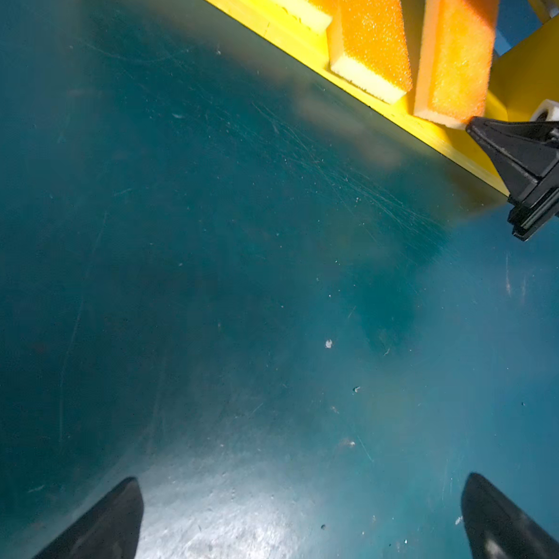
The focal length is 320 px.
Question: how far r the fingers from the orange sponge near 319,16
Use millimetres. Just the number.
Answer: 256

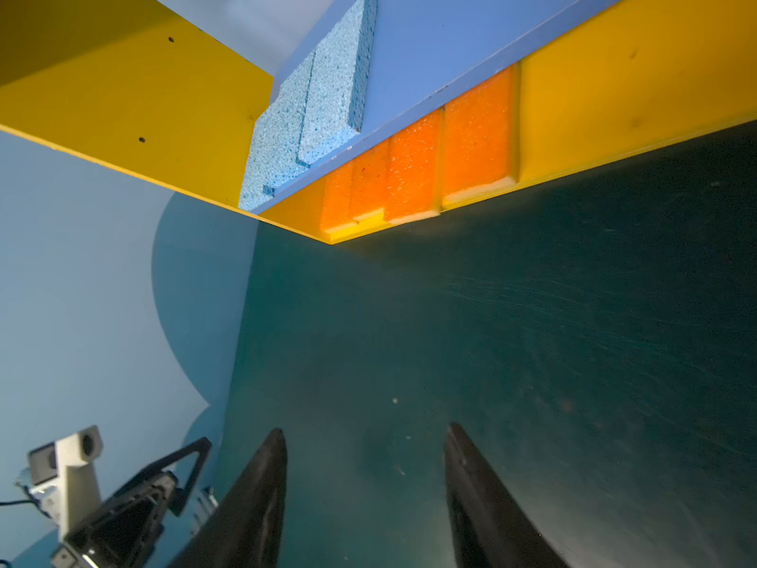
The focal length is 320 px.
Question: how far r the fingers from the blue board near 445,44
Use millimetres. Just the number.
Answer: 217

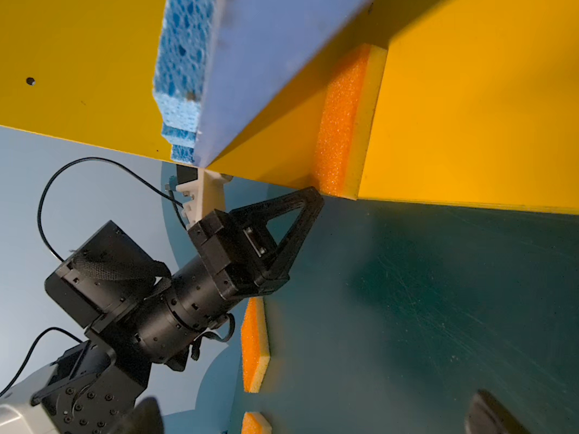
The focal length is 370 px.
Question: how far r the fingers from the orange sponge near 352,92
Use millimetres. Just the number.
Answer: 251

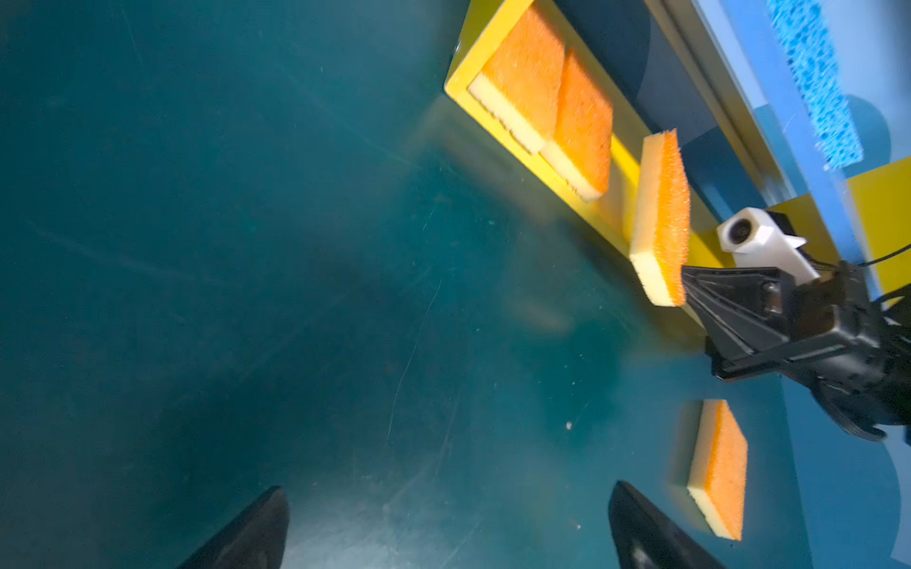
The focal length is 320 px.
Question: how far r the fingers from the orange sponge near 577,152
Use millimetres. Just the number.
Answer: 246

